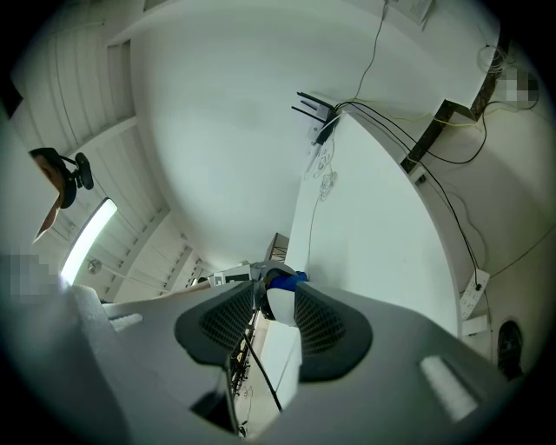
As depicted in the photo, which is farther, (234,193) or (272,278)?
(234,193)

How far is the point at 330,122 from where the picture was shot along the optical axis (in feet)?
1.590

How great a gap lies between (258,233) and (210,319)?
183.1 cm

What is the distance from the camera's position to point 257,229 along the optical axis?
5.880ft

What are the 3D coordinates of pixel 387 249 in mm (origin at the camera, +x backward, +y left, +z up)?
(-129, -136, -37)

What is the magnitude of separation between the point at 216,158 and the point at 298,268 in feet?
3.873

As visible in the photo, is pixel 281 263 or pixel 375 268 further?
pixel 281 263

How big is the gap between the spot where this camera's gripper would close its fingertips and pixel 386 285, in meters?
0.134

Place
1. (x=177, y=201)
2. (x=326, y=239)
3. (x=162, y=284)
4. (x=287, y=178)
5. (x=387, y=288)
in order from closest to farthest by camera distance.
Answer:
(x=387, y=288) → (x=326, y=239) → (x=287, y=178) → (x=177, y=201) → (x=162, y=284)

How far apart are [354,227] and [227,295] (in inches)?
8.84

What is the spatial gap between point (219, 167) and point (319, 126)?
995mm

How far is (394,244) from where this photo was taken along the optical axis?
12.1 centimetres

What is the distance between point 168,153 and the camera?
115.3cm

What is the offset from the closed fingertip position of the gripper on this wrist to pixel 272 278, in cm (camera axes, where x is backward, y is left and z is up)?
(-21.4, 0.3, -10.0)

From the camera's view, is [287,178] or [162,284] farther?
[162,284]

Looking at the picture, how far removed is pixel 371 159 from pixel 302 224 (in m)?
0.386

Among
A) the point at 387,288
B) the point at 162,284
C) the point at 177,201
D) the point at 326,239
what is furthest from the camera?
the point at 162,284

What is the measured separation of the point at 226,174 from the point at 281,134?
687mm

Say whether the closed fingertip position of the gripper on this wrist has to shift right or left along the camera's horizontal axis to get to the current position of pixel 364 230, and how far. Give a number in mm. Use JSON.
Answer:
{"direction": "right", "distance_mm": 149}

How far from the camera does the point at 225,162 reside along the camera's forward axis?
1118mm

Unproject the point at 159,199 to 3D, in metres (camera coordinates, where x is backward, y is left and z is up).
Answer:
(-1.939, 2.162, 0.368)

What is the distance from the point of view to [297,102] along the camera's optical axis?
2.074 ft

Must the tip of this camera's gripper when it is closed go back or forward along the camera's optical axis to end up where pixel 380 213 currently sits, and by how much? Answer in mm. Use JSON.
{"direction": "forward", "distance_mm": 55}

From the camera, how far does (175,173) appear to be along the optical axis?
138.0 cm

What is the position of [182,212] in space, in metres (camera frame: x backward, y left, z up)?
(-2.083, 1.691, 0.124)

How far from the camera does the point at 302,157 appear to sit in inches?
36.18

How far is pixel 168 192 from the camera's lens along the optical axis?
68.54 inches
